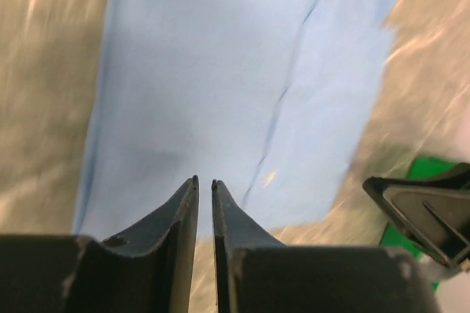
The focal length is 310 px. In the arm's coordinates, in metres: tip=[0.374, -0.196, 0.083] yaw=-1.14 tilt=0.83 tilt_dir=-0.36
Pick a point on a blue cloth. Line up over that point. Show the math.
Blue cloth: at (242, 67)
Where the gripper would land: (142, 147)
Offset right in the picture ≈ 0.082 m
Offset up in the picture ≈ 0.047 m
Picture right, in the arm's axes = (cos(yaw), sin(yaw)) = (cos(-1.14), sin(-1.14)) = (0.418, -0.909)
Picture up, in the arm's axes = (-sin(yaw), cos(yaw)) = (0.909, 0.418)
Move = offset right × picture right + offset up × picture up = 0.082 × (0.418, -0.909) + 0.047 × (0.909, 0.418) = (0.077, -0.055) m
Target = tip + move = (0.374, -0.196) + (0.077, -0.055) = (0.451, -0.251) m
Distance to move = √(0.077² + (-0.055)²) = 0.095 m
Already lined up (within 0.02 m)? 0.095 ≥ 0.02, so no
